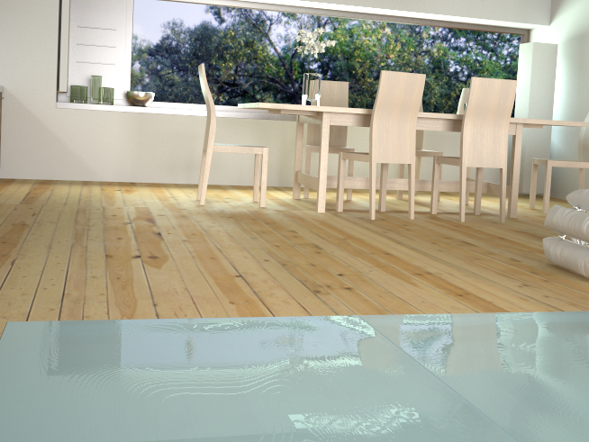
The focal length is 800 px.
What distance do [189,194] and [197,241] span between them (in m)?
2.41

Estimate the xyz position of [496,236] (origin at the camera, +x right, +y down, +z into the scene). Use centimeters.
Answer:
(125, 10, 491)

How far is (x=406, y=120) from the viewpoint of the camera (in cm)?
550

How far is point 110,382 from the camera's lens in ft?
6.44

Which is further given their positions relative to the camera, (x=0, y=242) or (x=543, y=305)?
(x=0, y=242)

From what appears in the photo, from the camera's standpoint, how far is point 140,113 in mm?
7311

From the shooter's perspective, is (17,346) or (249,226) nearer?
(17,346)

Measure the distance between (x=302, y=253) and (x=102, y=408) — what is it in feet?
7.24

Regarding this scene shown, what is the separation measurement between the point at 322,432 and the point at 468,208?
16.6ft

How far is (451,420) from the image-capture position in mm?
1792

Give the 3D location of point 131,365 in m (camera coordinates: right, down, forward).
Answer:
(-0.42, 0.37, 2.10)

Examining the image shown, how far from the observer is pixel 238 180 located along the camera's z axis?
299 inches

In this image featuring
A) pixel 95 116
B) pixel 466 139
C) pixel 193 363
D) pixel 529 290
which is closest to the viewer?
pixel 193 363

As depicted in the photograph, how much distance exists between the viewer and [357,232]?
15.6 ft

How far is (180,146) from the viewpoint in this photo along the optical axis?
743 cm

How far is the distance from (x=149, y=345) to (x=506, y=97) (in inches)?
155

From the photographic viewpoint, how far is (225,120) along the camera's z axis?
7.50 m

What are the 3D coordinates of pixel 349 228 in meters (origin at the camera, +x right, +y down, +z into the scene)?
(0.34, 0.04, 4.95)

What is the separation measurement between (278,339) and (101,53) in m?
5.75

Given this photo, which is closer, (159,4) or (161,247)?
(161,247)

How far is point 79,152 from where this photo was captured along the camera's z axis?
23.7ft

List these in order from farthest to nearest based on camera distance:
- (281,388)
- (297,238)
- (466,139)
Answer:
(466,139) > (297,238) > (281,388)

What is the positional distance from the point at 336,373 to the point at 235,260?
1.62 meters
